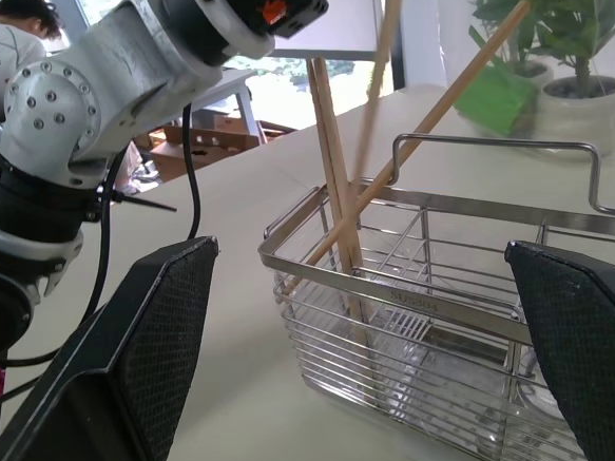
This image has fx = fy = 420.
point (471, 19) distance from lens	53.3cm
measured depth of point (29, 181)	21.6cm
more remote of point (266, 395) and point (541, 115)	point (541, 115)
range point (135, 16) to point (541, 115)	50.4cm
point (309, 275) camera distance	22.9cm
distance between point (471, 19) and point (68, 153)	51.7cm
point (135, 16) depth from viewpoint	19.3cm
